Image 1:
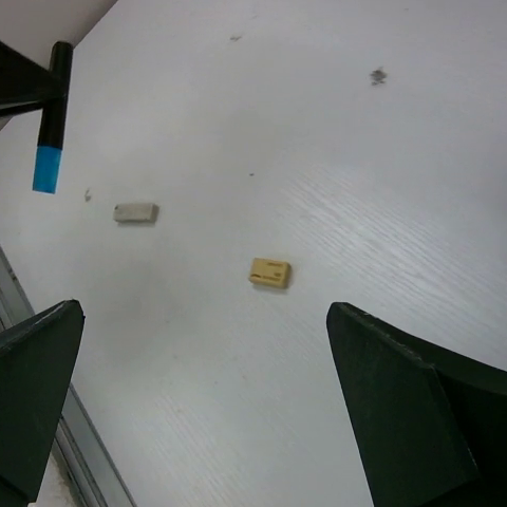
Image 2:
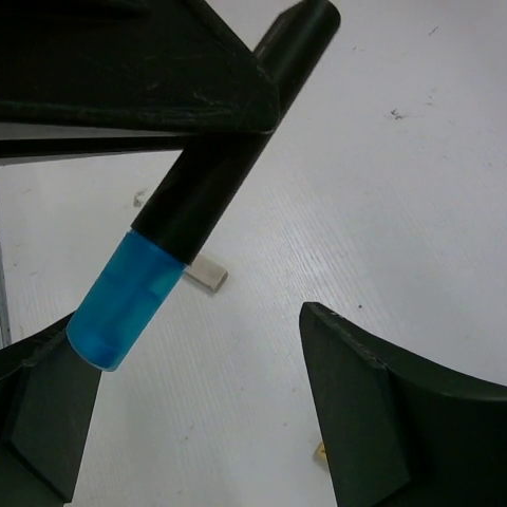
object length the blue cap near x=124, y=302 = 3.4 cm.
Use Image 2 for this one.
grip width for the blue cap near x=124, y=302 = 1.7 cm.
